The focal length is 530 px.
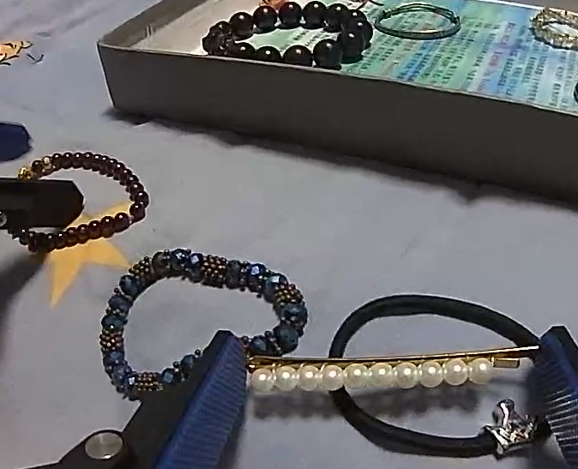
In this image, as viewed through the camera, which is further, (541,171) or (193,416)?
(541,171)

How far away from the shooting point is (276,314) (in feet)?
0.490

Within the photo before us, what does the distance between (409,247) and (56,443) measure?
0.405 feet

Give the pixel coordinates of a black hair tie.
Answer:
(407,435)

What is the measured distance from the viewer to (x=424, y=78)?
0.751 ft

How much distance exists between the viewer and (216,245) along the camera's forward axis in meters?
0.172

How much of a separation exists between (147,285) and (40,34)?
0.941 feet

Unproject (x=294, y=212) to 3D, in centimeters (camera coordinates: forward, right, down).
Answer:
(17.7, 0.2, -0.7)

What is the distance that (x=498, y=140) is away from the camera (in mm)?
155

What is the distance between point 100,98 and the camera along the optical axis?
26.4cm

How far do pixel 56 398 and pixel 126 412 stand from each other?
1.06 inches

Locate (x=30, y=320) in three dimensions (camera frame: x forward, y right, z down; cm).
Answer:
(17.0, -9.3, 3.0)

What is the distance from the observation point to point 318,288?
0.498 ft

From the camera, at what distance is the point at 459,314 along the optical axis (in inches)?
5.29

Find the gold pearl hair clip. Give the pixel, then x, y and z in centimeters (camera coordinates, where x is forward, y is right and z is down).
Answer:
(383, 376), at (11.6, 2.1, 3.3)

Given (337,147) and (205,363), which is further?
(337,147)

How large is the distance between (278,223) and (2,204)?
9.7cm

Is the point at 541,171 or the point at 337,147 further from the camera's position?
the point at 337,147

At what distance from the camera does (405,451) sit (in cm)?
11.5
